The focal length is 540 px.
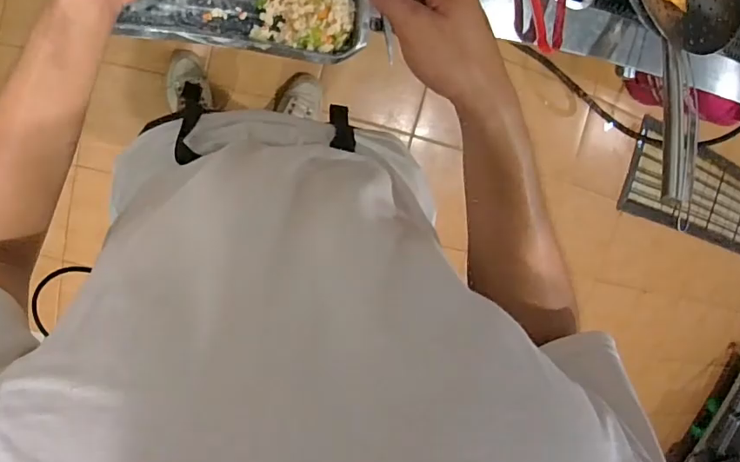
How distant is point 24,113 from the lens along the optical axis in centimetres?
30.5

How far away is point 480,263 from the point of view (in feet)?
1.43

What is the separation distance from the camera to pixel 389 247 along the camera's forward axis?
325 mm

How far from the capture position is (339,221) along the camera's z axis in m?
0.32

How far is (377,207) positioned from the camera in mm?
377

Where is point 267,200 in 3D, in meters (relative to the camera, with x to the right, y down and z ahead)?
(-0.062, -0.019, 0.321)

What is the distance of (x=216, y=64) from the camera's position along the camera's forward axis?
1333 mm

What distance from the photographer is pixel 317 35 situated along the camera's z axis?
22.89 inches

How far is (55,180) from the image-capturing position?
1.130 ft

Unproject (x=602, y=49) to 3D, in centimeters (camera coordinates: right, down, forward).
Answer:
(36.5, -25.7, 72.2)

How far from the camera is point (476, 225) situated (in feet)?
1.38
